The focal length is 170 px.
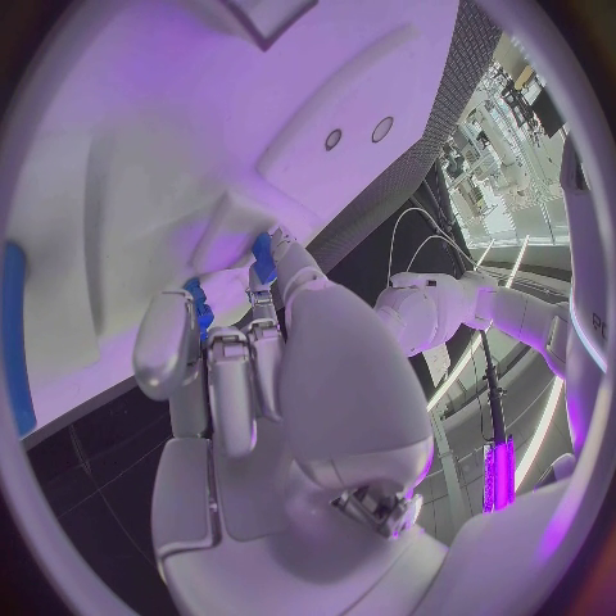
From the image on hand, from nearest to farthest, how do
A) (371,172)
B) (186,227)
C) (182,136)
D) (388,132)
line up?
(182,136), (186,227), (388,132), (371,172)

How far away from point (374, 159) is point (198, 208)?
0.495ft

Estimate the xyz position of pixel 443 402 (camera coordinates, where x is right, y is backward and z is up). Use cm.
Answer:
(230.7, -211.4, -124.0)

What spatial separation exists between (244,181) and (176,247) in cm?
4.7

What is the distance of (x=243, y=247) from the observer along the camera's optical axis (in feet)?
0.390

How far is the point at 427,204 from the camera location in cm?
52.9

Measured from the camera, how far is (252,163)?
73 mm

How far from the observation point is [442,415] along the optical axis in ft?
6.398

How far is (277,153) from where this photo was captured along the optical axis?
0.235 feet

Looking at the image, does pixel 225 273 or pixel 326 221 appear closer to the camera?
pixel 225 273

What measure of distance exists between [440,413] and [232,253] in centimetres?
313.9

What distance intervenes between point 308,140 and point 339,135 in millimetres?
23

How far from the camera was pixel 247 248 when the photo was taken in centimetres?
12.4

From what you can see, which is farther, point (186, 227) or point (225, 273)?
point (225, 273)

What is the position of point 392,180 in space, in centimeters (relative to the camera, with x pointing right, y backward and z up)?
(14.4, -22.7, 16.4)

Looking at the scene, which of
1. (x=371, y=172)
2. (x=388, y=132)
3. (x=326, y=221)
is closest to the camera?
(x=388, y=132)

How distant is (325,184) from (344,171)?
20 mm

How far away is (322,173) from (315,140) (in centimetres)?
3.2

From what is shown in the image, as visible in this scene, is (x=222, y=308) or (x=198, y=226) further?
(x=222, y=308)

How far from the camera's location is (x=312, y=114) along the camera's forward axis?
6.1 centimetres

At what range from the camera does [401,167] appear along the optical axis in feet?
0.660

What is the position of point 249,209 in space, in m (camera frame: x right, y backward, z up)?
(-0.031, -0.093, 0.046)

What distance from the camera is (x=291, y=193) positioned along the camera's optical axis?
0.103m
